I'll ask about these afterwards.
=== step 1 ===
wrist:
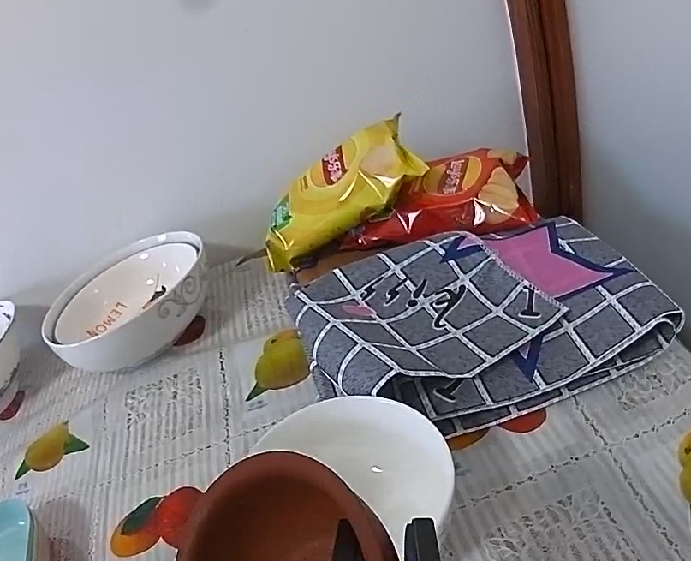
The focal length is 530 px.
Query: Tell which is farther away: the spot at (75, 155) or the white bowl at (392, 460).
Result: spot at (75, 155)
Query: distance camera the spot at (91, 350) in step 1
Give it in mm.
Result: 446
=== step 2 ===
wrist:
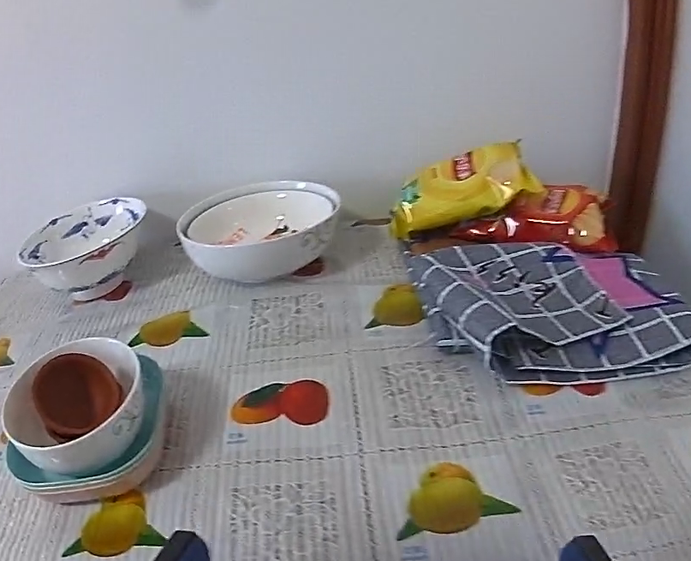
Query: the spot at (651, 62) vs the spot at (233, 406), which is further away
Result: spot at (651, 62)
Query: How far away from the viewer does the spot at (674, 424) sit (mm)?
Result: 374
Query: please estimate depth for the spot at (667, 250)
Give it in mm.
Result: 671
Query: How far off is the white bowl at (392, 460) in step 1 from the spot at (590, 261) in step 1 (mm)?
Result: 234
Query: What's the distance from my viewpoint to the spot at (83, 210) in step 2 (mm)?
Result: 683
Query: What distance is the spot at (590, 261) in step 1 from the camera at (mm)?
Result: 394
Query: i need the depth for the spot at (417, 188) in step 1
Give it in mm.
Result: 529
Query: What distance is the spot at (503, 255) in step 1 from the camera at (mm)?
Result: 420
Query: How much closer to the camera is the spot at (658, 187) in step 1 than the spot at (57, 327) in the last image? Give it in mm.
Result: 80
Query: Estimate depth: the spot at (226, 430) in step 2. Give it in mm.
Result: 409
